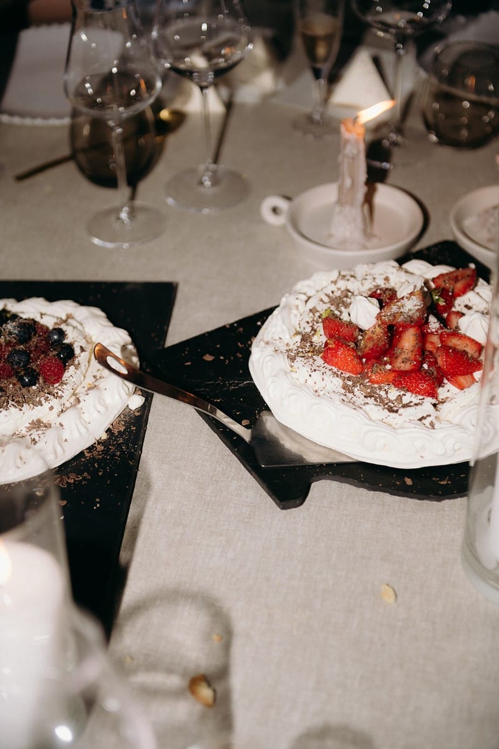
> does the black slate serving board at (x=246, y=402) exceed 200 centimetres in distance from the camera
Nope.
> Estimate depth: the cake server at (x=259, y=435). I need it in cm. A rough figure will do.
87 centimetres.
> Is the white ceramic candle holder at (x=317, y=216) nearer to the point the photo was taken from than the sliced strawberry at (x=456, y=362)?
Nope.
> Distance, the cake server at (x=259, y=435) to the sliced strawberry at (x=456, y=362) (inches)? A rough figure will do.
7 inches.
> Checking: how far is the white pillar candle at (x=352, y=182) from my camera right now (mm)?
1048 millimetres.
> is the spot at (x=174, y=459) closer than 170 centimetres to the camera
Yep.
